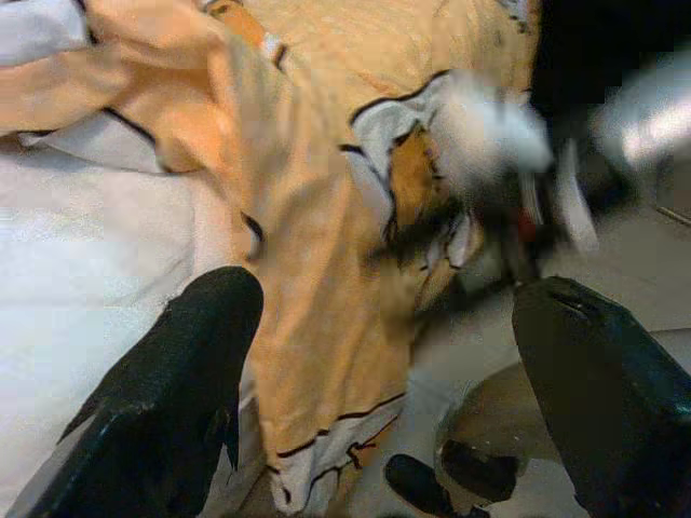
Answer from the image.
Farther one, the spot at pixel [292, 123] or the spot at pixel [332, 475]?
the spot at pixel [332, 475]
Which would the camera see as farther away: the spot at pixel [576, 375] or the spot at pixel [351, 124]?
the spot at pixel [351, 124]
Quick one: depth of the spot at pixel [278, 446]?
349 millimeters
How far is the spot at pixel [278, 446] located from the spot at pixel [351, 124]?
286 millimeters
More than 300 millimeters between the camera and the spot at pixel [513, 35]?
yes
